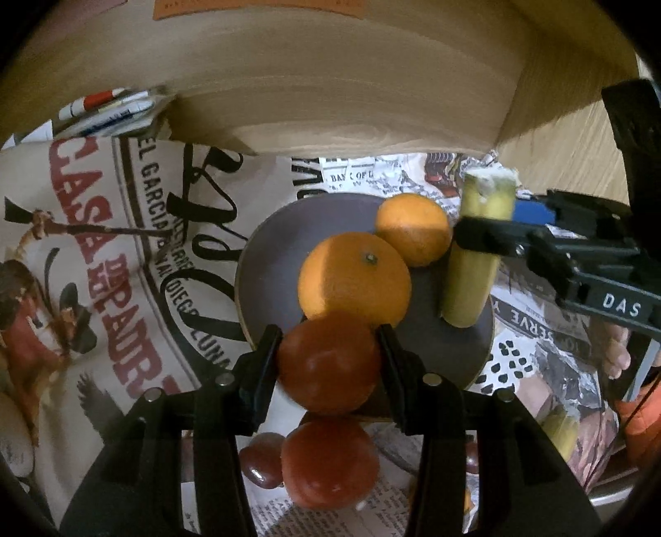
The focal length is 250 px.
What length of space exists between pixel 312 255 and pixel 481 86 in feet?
1.258

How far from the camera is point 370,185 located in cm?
31.0

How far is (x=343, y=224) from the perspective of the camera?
221 millimetres

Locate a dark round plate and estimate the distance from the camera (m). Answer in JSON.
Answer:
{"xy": [269, 264], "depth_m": 0.178}

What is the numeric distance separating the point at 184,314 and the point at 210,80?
0.212 metres

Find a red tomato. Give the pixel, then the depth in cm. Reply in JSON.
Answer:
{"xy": [328, 361], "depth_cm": 8.9}

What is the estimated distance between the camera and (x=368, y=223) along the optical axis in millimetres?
225

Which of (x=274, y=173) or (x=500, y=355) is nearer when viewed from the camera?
(x=500, y=355)

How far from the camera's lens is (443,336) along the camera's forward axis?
164mm

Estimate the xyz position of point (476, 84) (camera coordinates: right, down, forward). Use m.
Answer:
(0.221, -0.275, 0.261)

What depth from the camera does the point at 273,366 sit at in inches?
3.72

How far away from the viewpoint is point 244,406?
68 mm

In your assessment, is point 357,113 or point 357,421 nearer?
point 357,421

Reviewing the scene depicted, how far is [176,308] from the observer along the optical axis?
0.494 ft

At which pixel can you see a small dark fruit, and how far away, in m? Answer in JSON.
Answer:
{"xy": [260, 460], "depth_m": 0.096}

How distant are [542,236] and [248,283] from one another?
0.168m

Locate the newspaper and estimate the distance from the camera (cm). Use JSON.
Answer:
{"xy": [123, 256], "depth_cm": 13.9}

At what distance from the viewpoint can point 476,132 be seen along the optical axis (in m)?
0.338

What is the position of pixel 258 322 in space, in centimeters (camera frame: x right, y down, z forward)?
(-4.3, 3.4, 14.4)

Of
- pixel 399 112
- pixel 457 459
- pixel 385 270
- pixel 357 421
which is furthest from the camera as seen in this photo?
pixel 399 112

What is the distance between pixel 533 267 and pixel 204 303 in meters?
0.192
